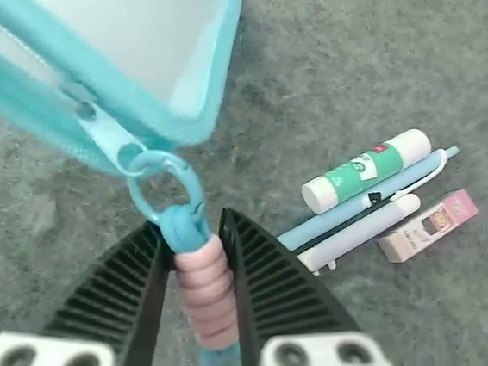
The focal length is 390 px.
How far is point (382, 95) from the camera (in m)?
0.26
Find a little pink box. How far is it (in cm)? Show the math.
Location: (428, 225)
Opposite edges: (385, 253), (472, 199)
Apparent size = √((472 − 385)² + (253 − 199)²) = 102 px
True size ≈ 6.5 cm
Depth = focal length × true size ÷ apparent size = 390 × 6.5 ÷ 102 = 24.9 cm
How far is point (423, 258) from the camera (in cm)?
23.3
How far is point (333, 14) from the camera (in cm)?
28.2
